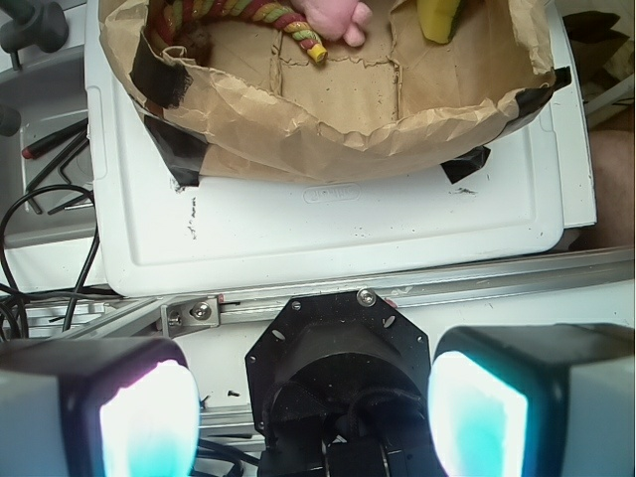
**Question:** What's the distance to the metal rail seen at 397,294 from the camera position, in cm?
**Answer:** approximately 28.9 cm

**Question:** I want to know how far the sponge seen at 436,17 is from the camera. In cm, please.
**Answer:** approximately 25.8 cm

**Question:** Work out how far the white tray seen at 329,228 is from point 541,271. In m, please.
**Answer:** approximately 0.196 m

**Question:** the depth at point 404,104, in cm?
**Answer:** approximately 29.1 cm

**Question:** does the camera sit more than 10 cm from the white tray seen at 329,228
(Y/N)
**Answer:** Y

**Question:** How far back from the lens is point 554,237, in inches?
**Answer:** approximately 11.2 in

